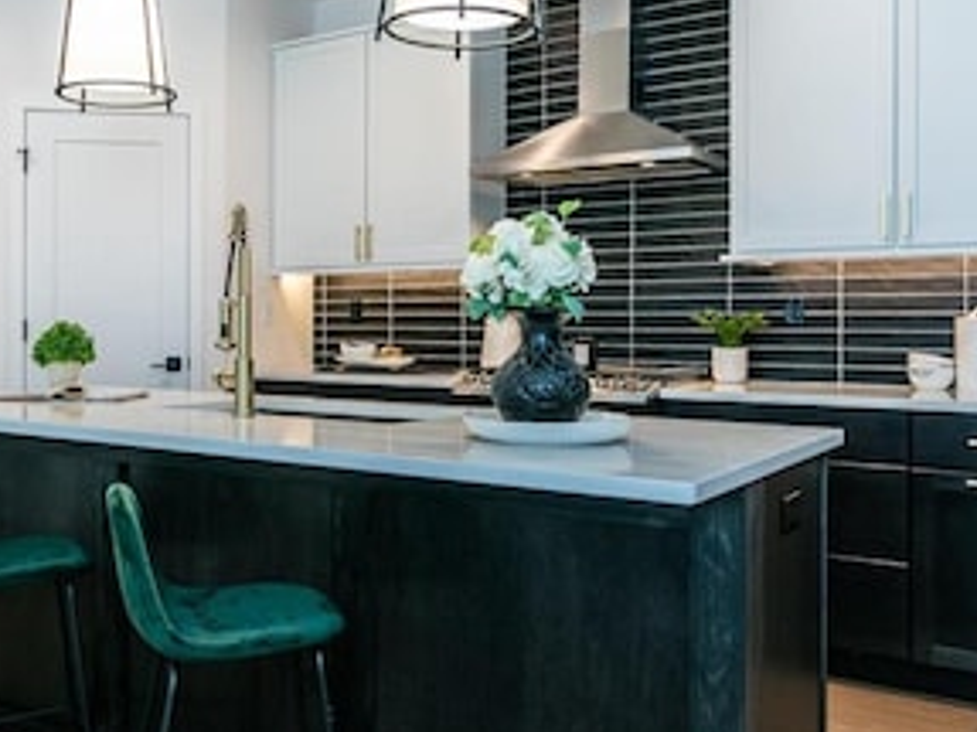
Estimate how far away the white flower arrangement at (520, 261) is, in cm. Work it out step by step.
Edge pixels: (460, 266), (597, 266)
True span ~ 27.0 cm
Apparent span = 597 - 460 = 137 px
Focal length ~ 1150 px
Depth = focal length * true span / apparent span = 1150 * 27.0 / 137 = 226.6 cm
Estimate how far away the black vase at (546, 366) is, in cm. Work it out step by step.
Edge pixels: (540, 309), (540, 423)
True span ~ 23.0 cm
Apparent span = 423 - 309 = 114 px
Depth = focal length * true span / apparent span = 1150 * 23.0 / 114 = 232.0 cm
